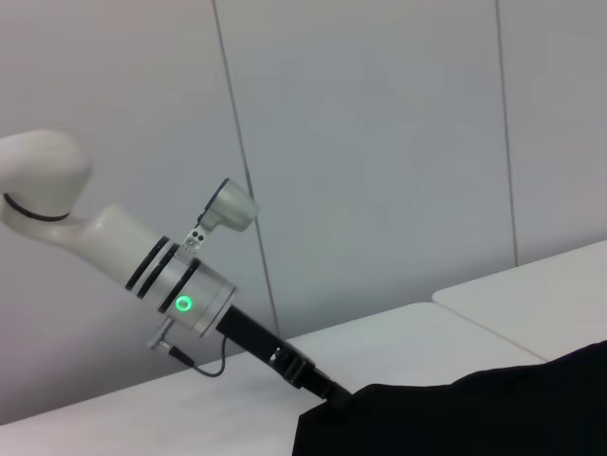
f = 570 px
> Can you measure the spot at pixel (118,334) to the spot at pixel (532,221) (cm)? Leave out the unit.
63.3
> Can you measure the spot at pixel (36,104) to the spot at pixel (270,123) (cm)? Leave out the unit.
28.3
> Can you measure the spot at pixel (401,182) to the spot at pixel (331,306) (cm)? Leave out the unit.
20.8
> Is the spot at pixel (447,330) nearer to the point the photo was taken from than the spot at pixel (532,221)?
Yes.
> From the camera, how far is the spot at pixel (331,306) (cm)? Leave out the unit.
84.9
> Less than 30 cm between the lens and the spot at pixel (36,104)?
No.
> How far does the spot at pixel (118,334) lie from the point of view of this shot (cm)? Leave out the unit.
77.0
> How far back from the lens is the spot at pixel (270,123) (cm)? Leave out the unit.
76.4
